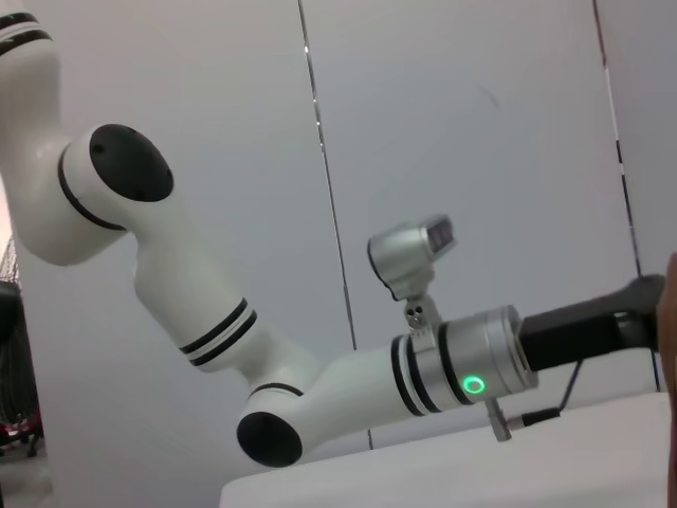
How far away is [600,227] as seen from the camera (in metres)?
0.867

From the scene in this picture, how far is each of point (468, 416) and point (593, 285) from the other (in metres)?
0.244

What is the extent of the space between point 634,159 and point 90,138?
68.9cm

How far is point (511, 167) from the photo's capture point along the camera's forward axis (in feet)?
2.803

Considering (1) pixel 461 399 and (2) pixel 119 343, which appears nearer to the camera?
(1) pixel 461 399

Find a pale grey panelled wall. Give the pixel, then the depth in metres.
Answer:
(465, 159), 0.846 metres

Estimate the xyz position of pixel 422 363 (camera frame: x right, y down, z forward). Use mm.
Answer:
(57, 81, 478)

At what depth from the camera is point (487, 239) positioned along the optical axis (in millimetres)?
847

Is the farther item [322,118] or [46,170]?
[322,118]

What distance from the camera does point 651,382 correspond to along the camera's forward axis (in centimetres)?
87.2

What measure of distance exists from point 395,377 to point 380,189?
389 millimetres

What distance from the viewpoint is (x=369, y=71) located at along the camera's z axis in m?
0.834

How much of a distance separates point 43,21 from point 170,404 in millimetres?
494

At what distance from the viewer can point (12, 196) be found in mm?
459

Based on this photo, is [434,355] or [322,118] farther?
[322,118]

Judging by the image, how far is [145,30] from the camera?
0.800 metres

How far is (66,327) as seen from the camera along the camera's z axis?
77.6cm

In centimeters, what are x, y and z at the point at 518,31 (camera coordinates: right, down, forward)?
(23.1, -29.9, 86.2)
